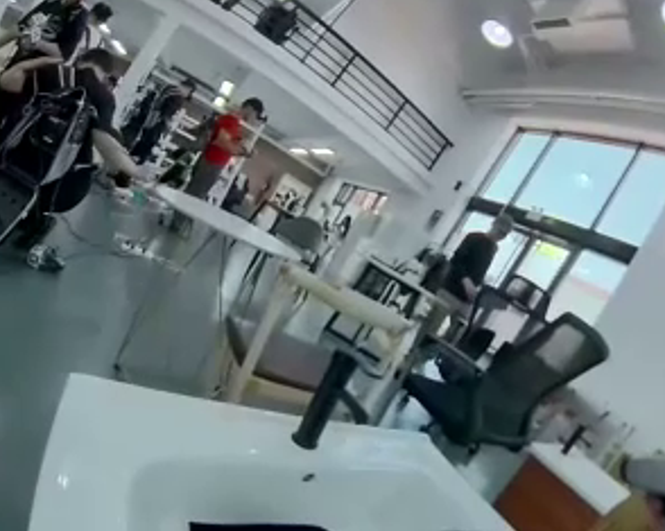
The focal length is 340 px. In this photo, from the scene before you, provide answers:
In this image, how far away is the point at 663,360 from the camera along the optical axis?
2.365 m

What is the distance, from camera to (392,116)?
20.482 feet

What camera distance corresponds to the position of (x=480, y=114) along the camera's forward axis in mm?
6545

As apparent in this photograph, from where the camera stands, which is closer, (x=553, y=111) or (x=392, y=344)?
(x=392, y=344)

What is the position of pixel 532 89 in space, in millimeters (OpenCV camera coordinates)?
(3096, -3229, 5188)

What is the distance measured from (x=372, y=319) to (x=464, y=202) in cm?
573.8

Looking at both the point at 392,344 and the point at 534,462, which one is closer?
the point at 392,344

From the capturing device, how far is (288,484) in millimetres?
474

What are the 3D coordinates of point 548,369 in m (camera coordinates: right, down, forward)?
(0.811, 0.368, 1.081)

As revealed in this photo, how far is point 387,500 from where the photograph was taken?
54.2 cm

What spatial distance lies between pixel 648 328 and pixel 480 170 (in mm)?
4106

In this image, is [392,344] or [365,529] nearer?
[365,529]

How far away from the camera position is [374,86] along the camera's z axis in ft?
19.706

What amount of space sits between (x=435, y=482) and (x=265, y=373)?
1.625 ft

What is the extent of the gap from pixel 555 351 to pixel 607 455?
2573 millimetres

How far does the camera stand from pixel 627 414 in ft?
7.855

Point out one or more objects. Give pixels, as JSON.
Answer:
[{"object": "sink", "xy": [82, 471]}]

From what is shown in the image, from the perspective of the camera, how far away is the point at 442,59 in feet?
20.050
